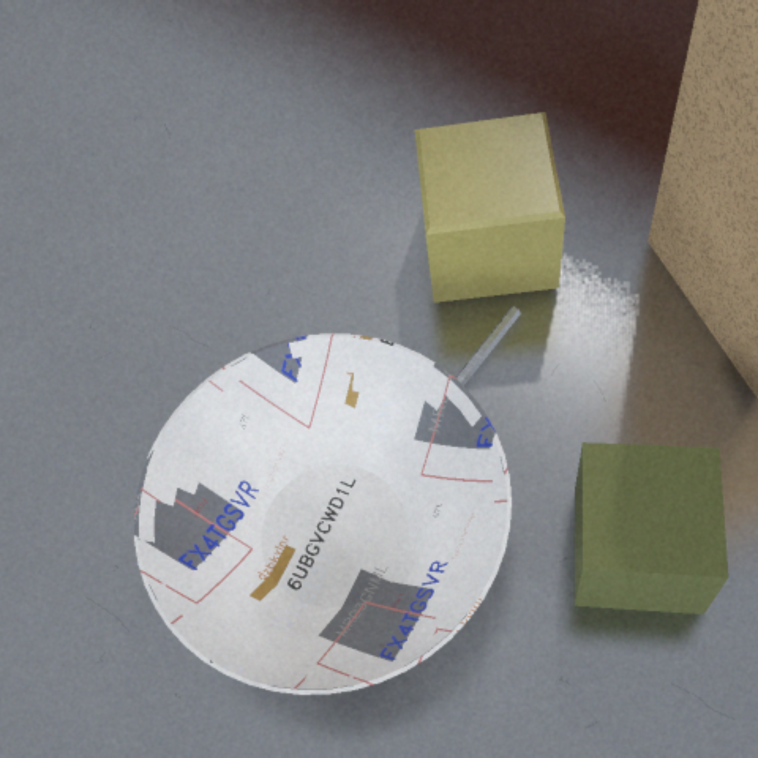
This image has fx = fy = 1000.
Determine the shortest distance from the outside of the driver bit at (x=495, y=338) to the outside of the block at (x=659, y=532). 4.7 cm
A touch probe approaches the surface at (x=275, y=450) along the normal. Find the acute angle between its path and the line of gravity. 44°
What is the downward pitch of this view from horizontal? 62°
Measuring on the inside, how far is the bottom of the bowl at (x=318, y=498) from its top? 2.9 cm
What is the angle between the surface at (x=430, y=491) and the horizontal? 44°
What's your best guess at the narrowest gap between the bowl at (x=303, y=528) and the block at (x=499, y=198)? 3.4 cm
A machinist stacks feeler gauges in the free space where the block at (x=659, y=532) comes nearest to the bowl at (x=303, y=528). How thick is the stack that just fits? 1.8 cm
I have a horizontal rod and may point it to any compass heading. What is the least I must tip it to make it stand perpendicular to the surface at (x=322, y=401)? 45°
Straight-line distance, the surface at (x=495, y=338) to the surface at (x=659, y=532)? 9.1 cm
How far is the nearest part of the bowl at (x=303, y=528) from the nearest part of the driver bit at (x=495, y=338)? 2.4 cm
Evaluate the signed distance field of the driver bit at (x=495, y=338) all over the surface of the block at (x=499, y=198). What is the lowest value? 0.6 cm
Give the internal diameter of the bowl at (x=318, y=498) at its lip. 10.1 cm
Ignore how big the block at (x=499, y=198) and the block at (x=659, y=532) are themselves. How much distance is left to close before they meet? 7.0 cm
